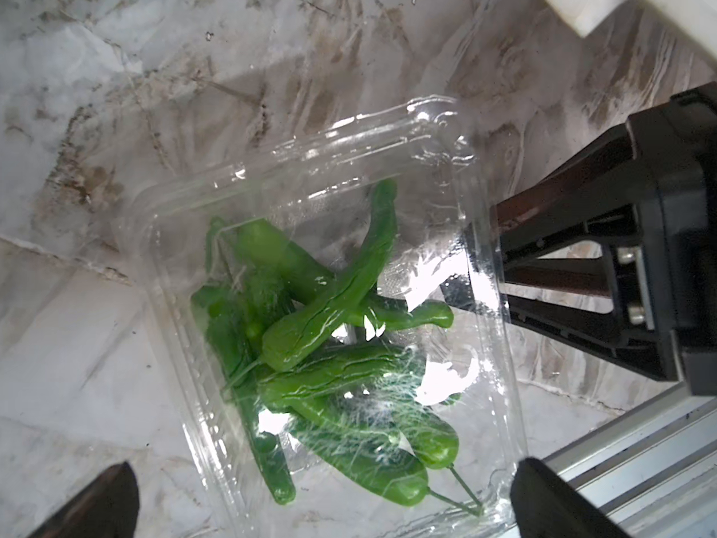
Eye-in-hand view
Can you tell how far point (204, 362) is from the camera? [cm] Format: JSON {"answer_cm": 19.8}
Can you tell how far point (441, 11) is from the camera? [cm] Format: JSON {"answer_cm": 20.2}
Can you tell how far point (577, 92) is from the camera? [cm] Format: JSON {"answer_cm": 22.9}
Can you tell how far point (670, 80) is from the camera? [cm] Format: JSON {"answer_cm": 24.3}
